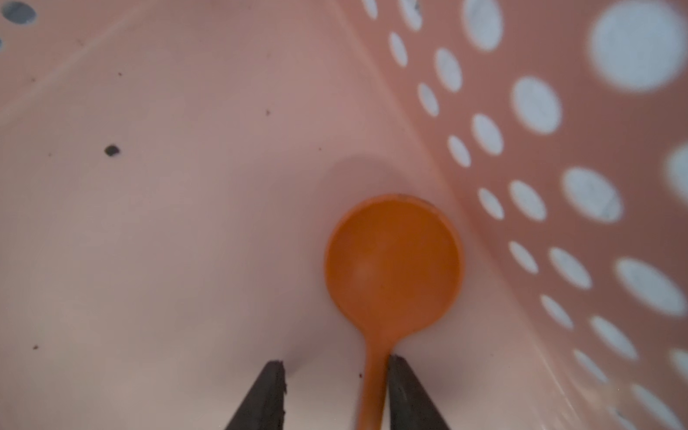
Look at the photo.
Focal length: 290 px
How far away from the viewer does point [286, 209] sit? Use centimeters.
Around 9.9 centimeters.

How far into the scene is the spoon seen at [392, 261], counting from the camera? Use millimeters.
It's roughly 94 millimeters from the lens.

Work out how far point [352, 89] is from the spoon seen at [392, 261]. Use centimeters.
Best guess: 5.4 centimeters.

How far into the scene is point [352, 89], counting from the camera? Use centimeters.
Roughly 9.6 centimeters from the viewpoint.

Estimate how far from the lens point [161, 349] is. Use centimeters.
Estimated at 10.3 centimeters.

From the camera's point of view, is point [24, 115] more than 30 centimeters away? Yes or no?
no

